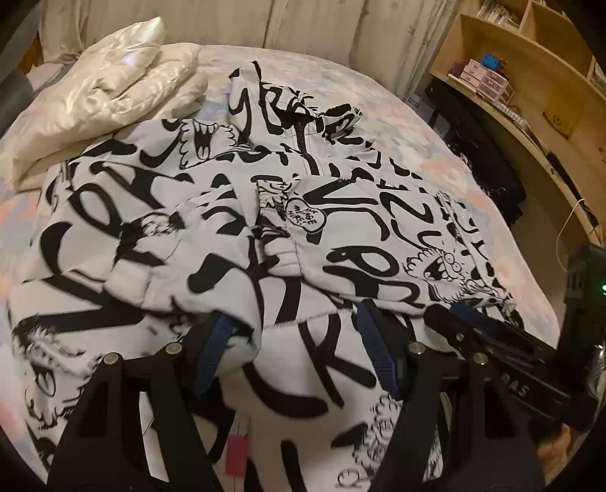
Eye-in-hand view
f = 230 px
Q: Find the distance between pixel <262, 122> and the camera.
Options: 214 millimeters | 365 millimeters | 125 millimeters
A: 365 millimeters
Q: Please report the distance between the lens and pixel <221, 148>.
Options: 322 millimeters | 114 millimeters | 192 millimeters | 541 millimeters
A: 322 millimeters
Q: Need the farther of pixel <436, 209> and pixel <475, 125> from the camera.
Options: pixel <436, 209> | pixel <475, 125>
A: pixel <475, 125>
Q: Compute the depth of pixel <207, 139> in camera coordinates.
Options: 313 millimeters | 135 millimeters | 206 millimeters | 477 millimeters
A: 313 millimeters
